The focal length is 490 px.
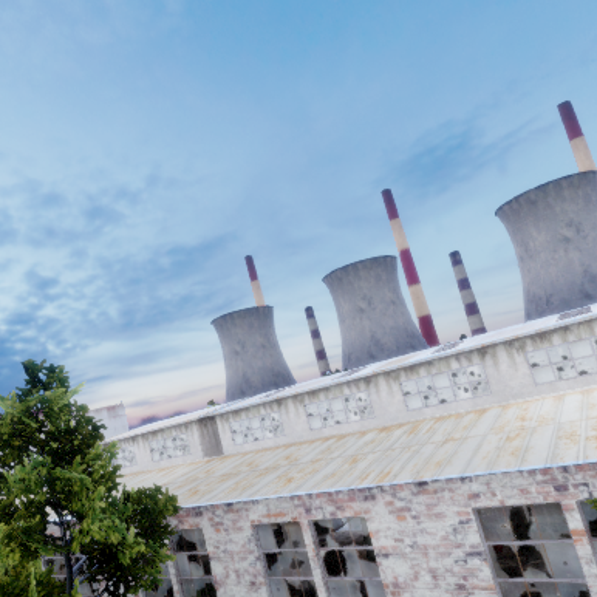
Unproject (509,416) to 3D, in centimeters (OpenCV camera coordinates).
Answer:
(595, 358, 1461)

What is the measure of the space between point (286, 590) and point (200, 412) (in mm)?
33307

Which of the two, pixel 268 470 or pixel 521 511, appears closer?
pixel 268 470

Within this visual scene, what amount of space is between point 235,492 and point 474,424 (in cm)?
746

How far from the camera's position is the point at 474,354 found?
32.6m

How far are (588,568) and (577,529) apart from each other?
29.0 inches

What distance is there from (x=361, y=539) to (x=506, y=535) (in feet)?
23.1

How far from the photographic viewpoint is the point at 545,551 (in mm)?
18115

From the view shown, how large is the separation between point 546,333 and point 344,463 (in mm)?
20800

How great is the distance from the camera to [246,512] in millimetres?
13973

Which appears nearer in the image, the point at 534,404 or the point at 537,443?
the point at 537,443

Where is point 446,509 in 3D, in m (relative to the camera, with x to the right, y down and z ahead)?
(3.28, 4.90, 11.17)

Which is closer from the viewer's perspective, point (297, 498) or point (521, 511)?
point (297, 498)

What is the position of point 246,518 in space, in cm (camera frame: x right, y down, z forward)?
(-156, 666, 1396)

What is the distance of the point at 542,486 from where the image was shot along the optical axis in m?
10.3

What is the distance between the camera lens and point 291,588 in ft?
63.3

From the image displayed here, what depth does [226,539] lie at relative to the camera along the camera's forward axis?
47.0ft

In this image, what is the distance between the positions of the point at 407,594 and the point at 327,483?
318cm

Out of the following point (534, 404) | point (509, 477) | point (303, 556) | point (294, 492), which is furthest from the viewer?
point (303, 556)

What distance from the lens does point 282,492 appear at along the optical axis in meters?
13.5

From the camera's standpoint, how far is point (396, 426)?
17.7 metres

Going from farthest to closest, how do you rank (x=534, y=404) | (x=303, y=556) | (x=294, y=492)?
(x=303, y=556) → (x=534, y=404) → (x=294, y=492)
